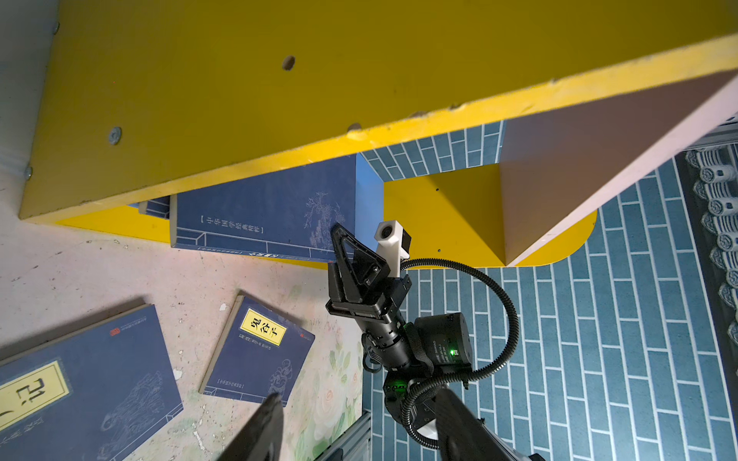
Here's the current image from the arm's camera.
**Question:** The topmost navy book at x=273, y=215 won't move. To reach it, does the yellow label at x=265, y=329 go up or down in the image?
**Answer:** Up.

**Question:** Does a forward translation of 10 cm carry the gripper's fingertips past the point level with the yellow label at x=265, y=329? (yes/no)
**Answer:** No.

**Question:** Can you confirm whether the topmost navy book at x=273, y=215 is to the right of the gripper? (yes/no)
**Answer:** No.

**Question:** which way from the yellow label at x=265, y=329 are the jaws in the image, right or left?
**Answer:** Right.

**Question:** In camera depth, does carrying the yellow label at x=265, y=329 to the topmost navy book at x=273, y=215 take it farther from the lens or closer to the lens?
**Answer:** Closer.

